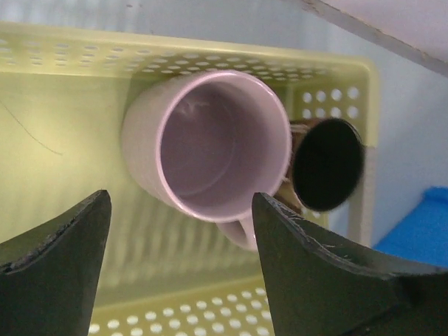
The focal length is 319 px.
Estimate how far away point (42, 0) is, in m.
0.22
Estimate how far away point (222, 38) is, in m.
0.28
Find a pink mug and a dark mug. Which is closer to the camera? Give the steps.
Pink mug: pixel (215, 143), depth ≈ 27.4 cm
Dark mug: pixel (328, 164), depth ≈ 23.7 cm
Compare the depths: 23.7 < 27.4
Closer to the camera: dark mug
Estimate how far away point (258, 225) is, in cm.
13.6
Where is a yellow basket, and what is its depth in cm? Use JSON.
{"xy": [46, 131], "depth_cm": 23.1}
